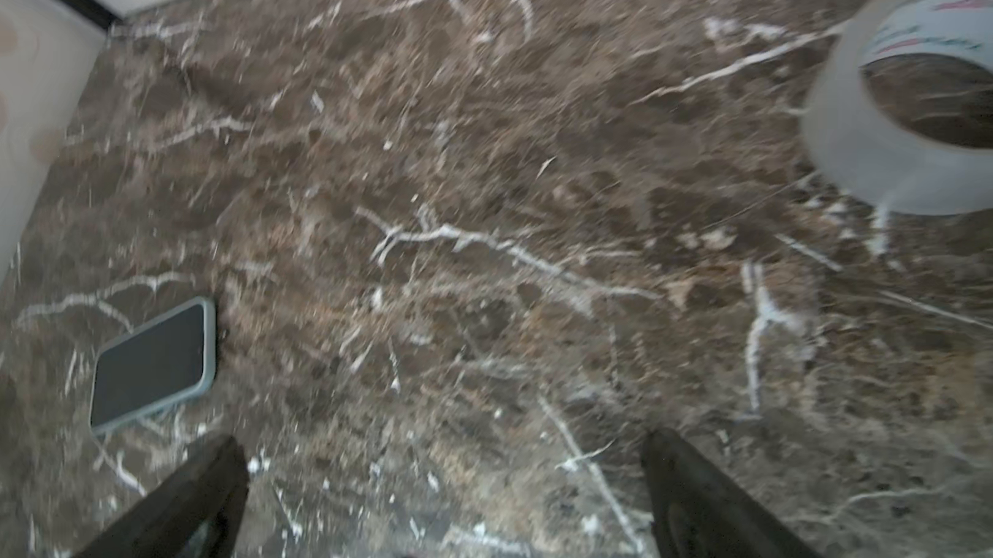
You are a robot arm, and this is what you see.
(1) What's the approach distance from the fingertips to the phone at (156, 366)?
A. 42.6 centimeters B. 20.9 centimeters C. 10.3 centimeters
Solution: B
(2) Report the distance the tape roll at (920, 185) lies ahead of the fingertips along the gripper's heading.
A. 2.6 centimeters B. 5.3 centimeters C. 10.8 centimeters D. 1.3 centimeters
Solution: C
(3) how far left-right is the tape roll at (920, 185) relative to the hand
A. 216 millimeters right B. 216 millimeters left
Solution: A
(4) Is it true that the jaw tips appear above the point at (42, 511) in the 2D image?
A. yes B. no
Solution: A
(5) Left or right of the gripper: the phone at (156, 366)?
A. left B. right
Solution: A
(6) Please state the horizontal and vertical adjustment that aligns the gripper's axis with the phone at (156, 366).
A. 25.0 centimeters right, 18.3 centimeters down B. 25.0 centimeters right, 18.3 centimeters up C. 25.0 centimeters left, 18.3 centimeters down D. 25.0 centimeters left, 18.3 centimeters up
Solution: C
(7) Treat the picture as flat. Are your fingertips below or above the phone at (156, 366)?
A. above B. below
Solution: B
